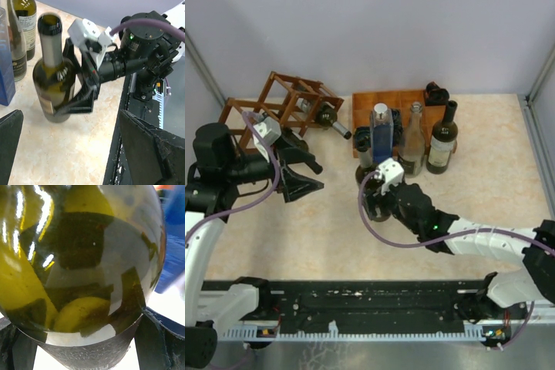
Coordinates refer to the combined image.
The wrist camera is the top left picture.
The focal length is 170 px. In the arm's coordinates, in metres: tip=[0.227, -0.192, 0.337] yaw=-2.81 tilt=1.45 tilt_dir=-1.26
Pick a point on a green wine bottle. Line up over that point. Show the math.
Green wine bottle: at (54, 82)
Going straight down, the gripper lands at: (52, 170)
Offset right in the image ≈ -0.015 m
Offset up in the image ≈ 0.092 m
Image right, in the arm's axes = (cos(yaw), sin(yaw)) = (cos(-2.81), sin(-2.81)) = (-0.946, -0.326)
Image up, in the arm's axes = (-sin(yaw), cos(yaw)) = (0.326, -0.946)
Move = offset right × image right + offset up × image up = -0.015 × (-0.946, -0.326) + 0.092 × (0.326, -0.946) = (0.044, -0.082) m
Target = tip + move = (0.227, -0.192) + (0.044, -0.082) = (0.271, -0.274) m
Length of the move = √(0.044² + (-0.082)²) = 0.093 m
Lined up already (within 0.02 m)? 0.093 ≥ 0.02, so no
